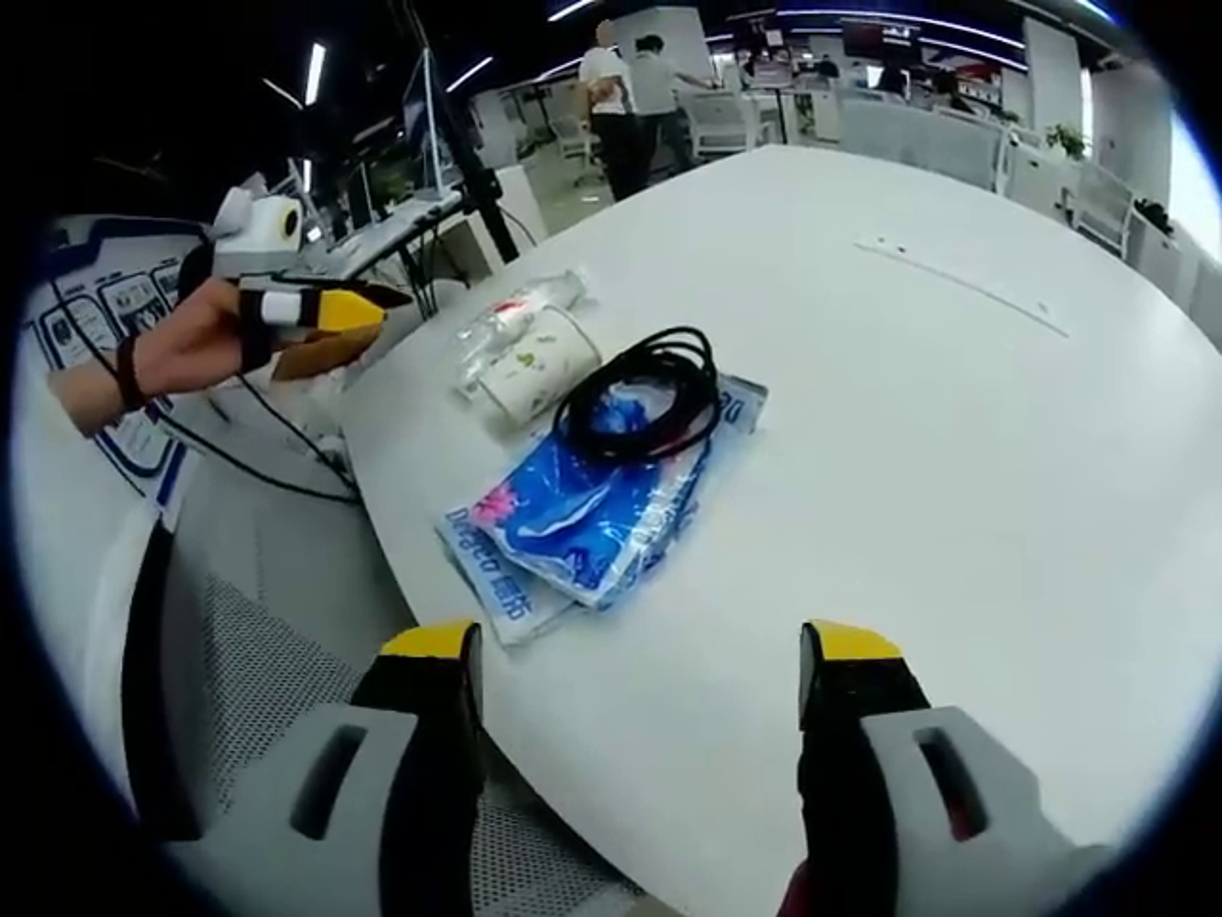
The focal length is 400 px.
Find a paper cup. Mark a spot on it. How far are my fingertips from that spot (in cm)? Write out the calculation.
Where the fingertips would meet: at (662, 612), depth ≈ 12.8 cm
Paper cup: at (554, 354), depth ≈ 28.6 cm
Forward = object depth - fingertip depth = 28.6 - 12.8 = 15.8 cm
Right of the fingertips ≈ -6.6 cm
Down from the fingertips ≈ -12.3 cm
Total distance = sqrt(forward^2 + right^2 + down^2) = sqrt(15.8^2 + (-6.6)^2 + (-12.3)^2) = 21.1 cm
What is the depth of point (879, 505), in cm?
19.8
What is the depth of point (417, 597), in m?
0.235
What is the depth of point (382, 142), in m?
2.258
